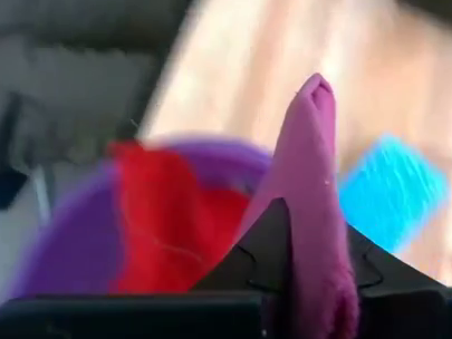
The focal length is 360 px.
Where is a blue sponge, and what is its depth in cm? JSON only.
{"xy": [393, 189], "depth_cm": 29.5}
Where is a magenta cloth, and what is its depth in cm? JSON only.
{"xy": [316, 320], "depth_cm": 6.2}
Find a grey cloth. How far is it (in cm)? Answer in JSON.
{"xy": [40, 31], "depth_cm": 61.6}
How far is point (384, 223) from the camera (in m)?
0.29
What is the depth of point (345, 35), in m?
0.36
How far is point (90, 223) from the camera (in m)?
0.18
